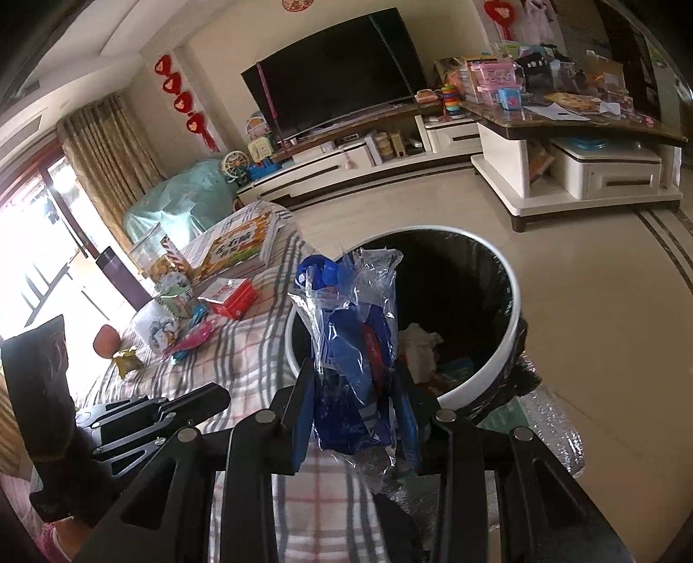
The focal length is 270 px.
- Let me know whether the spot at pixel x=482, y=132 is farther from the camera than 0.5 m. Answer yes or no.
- yes
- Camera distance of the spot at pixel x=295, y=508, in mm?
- 141 mm
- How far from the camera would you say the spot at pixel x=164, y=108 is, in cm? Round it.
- 163 cm
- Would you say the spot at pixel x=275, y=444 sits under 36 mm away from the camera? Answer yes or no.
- no
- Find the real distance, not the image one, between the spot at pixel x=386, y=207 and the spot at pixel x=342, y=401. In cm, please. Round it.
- 148 cm
